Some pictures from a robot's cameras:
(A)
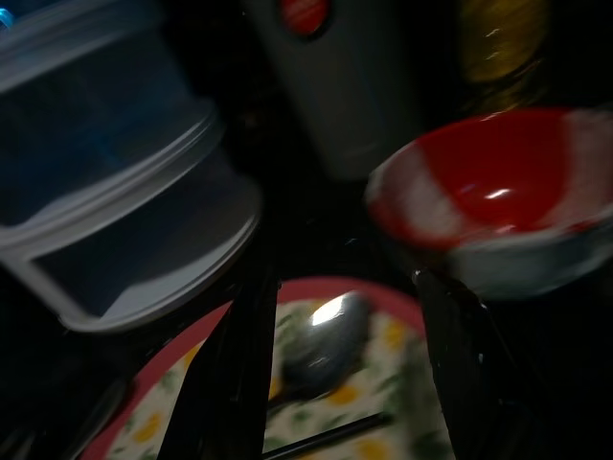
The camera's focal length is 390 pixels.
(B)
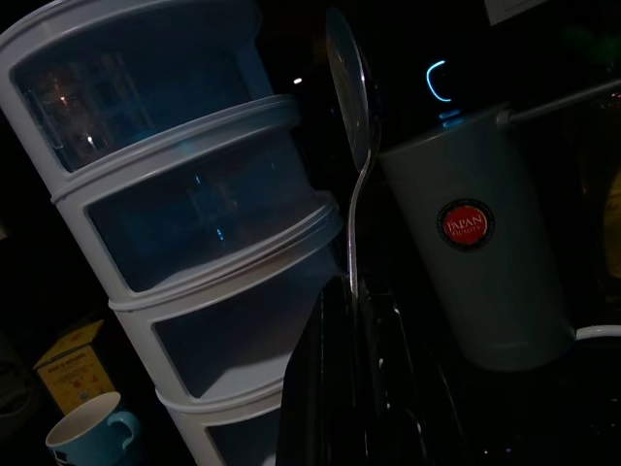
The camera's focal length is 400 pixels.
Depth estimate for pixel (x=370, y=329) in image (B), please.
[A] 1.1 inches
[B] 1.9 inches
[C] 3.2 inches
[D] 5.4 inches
[C]
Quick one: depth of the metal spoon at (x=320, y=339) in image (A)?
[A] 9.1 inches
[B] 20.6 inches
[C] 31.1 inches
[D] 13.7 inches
[A]
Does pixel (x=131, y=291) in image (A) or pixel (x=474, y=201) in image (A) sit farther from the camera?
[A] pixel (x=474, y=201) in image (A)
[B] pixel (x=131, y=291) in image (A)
[B]
